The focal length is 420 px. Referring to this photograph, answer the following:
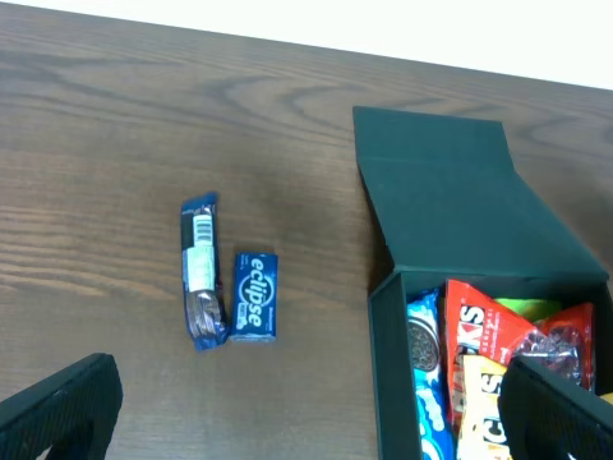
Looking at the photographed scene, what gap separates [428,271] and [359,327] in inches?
3.68

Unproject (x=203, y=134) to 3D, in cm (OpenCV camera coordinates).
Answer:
(-11.3, -10.5, 45.7)

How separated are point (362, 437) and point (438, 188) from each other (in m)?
0.259

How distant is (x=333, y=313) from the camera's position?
39.5cm

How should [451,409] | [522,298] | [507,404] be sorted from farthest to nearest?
[522,298]
[451,409]
[507,404]

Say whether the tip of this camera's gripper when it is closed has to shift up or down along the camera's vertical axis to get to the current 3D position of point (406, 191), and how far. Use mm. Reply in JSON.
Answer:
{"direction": "up", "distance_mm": 74}

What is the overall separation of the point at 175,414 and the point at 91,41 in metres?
0.429

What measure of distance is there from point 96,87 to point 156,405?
0.346 metres

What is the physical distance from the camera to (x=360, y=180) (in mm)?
465

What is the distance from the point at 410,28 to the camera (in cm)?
52.7

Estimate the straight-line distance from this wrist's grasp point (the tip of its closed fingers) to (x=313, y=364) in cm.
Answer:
29.0

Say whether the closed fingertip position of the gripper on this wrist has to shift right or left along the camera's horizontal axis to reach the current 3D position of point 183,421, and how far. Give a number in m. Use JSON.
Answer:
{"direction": "left", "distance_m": 0.100}

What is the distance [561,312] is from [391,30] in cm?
38.5

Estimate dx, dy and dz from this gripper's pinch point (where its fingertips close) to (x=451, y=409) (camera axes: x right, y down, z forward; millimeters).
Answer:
(113, 105, 225)

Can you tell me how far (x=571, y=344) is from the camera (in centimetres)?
35.2

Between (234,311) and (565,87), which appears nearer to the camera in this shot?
(234,311)

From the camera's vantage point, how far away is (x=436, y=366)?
34.1 centimetres

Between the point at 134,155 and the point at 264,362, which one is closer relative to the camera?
the point at 264,362

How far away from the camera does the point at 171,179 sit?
1.401ft

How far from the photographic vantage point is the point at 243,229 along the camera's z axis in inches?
16.39

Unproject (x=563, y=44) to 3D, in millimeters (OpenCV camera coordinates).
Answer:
(340, -246, 543)

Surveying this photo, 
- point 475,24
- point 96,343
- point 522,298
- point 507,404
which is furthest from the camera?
point 475,24

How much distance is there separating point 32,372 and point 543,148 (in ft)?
1.988

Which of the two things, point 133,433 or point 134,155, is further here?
point 134,155

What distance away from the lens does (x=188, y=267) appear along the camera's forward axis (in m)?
0.365

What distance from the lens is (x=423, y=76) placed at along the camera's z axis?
0.553 metres

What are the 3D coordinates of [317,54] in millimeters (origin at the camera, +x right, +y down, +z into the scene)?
(14, -228, 538)
